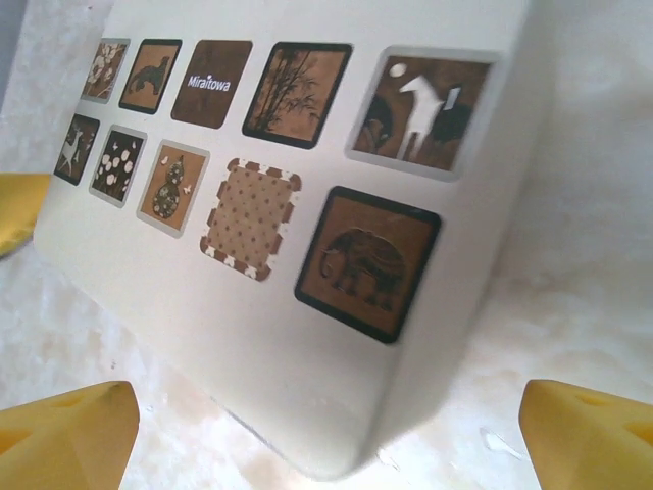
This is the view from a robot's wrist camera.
Input: Is the spot at pixel column 208, row 360 farther from the camera than the spot at pixel column 291, row 427, or is it the other way around?
A: the spot at pixel column 208, row 360 B: the spot at pixel column 291, row 427
Output: A
Input: For this image, determine the depth of the spot at pixel column 30, row 314.
A: 402 mm B: 762 mm C: 1444 mm
Output: A
Input: Tell me how far it is between the spot at pixel column 30, row 314 and the spot at pixel column 120, row 124.
A: 302 mm B: 463 mm
Output: A
Input: How much more distant from the viewpoint is the spot at pixel column 120, row 124 than the spot at pixel column 449, row 139?
A: 370 mm B: 190 mm C: 50 mm D: 97 mm
Output: D
